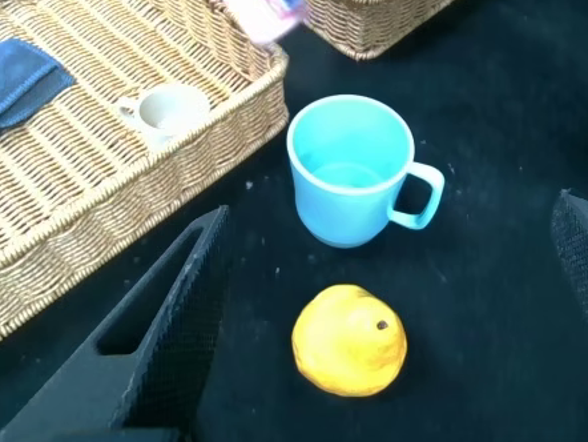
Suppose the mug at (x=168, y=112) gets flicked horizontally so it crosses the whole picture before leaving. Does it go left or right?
Right
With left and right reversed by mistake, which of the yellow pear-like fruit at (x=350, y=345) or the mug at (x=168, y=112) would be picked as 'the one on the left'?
The yellow pear-like fruit
